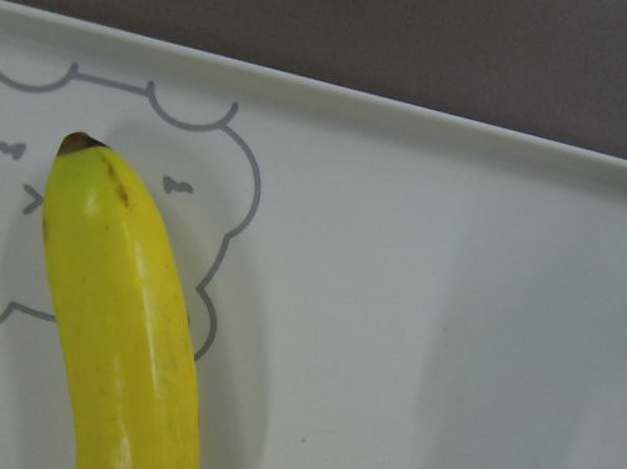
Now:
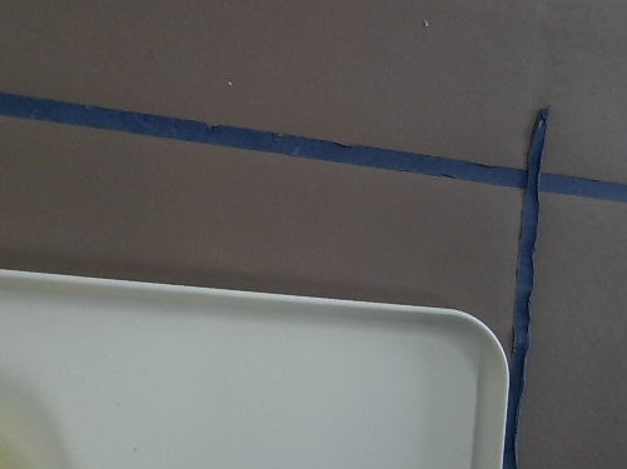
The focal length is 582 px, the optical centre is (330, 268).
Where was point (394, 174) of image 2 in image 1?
out of view
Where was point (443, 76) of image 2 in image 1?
out of view
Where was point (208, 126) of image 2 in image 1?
out of view
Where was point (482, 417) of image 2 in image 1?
out of view
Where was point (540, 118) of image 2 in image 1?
out of view
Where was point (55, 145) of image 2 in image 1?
out of view
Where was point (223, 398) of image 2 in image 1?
[548, 285]
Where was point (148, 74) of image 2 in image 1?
out of view
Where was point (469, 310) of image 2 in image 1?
out of view
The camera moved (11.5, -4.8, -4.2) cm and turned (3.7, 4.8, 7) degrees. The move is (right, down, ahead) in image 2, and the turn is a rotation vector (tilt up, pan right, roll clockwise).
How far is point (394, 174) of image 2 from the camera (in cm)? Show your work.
In image 1: out of view, so can't triangulate
Estimated depth ≈ 29.1 cm
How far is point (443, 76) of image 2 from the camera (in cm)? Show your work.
In image 1: out of view, so can't triangulate
Estimated depth ≈ 29.8 cm
